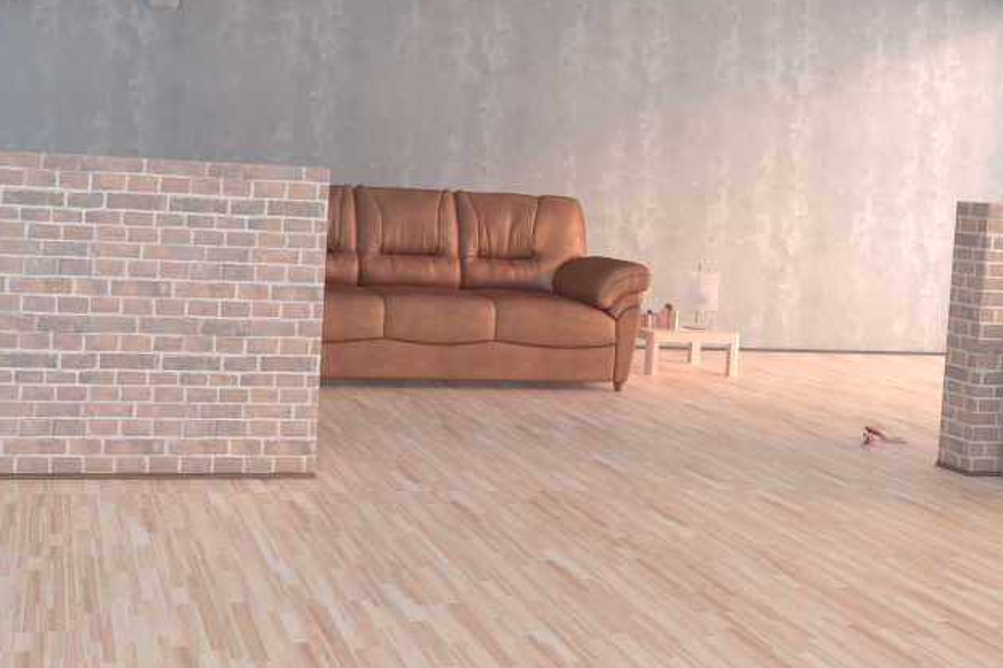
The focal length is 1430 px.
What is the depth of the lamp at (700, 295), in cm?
820.5
